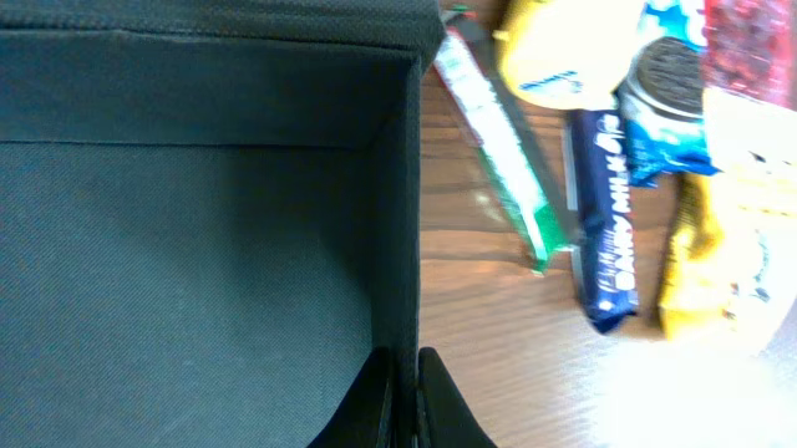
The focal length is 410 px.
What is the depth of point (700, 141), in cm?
21.1
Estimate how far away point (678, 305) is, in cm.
24.6
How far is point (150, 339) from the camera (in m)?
0.15
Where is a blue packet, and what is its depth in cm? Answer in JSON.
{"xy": [599, 188], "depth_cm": 21.6}
